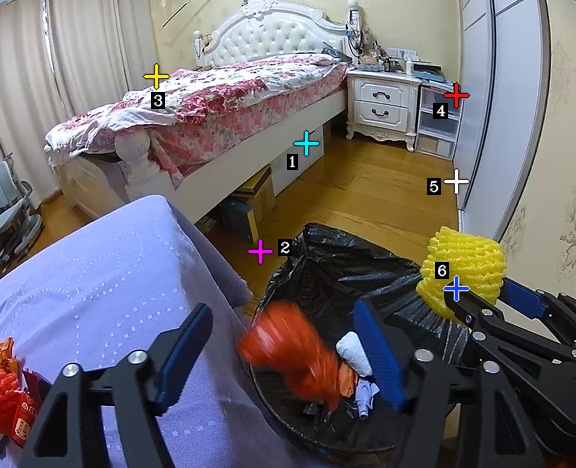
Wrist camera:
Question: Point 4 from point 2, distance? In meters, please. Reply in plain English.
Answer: About 1.629 m, straight-line.

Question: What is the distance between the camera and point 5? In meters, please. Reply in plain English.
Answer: The camera is 1.267 m from point 5.

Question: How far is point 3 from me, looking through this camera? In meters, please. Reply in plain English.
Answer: Around 2.400 m.

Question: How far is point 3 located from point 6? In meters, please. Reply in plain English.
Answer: It's about 3.501 m.

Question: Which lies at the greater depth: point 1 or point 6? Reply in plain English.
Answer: The more distant is point 1.

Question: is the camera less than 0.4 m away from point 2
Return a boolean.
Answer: false

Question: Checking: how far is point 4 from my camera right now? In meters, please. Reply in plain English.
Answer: 1.235 m from the camera.

